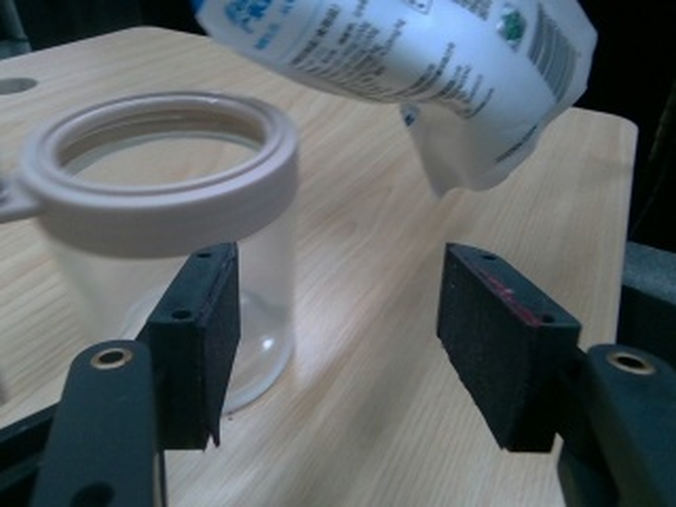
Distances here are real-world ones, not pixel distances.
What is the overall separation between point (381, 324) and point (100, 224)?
0.430 feet

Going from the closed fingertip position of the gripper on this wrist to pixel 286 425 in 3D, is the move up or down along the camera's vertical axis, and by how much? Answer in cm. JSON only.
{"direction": "down", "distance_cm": 5.4}

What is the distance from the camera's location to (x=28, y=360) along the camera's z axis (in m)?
0.17

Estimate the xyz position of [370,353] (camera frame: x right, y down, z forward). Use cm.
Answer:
(1.3, 4.1, 19.1)

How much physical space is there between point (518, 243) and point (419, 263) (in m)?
0.06

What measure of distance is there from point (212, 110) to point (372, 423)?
0.406ft

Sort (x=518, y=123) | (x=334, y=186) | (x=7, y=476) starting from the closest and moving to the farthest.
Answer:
1. (x=7, y=476)
2. (x=518, y=123)
3. (x=334, y=186)

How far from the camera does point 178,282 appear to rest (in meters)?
0.08

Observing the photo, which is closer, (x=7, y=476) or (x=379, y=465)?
(x=7, y=476)

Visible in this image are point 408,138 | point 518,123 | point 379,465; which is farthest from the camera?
point 408,138

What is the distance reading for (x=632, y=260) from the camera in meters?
1.24

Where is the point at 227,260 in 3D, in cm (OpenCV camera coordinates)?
(-2.4, 0.2, 9.6)

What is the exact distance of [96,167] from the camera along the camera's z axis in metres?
0.14

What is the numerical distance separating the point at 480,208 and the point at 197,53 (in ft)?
1.29

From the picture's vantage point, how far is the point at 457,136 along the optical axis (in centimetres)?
17.6

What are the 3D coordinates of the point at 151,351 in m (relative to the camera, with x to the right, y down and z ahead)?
(-0.029, 0.015, 0.067)

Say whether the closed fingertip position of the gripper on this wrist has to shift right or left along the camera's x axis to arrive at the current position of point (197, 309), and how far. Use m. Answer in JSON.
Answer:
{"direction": "left", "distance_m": 0.021}

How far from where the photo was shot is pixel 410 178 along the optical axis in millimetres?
311

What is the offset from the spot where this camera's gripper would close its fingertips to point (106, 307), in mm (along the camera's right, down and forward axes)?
(-67, 8, 16)

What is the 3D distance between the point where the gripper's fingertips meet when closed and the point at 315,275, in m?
0.11

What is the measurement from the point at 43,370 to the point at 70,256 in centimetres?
8.3

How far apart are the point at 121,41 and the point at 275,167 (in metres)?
0.55

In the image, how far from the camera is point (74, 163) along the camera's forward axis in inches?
5.31

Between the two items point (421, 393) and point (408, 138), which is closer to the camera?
point (421, 393)

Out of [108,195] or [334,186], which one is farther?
[334,186]

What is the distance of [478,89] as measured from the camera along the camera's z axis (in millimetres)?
159

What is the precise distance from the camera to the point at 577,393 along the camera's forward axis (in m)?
0.07
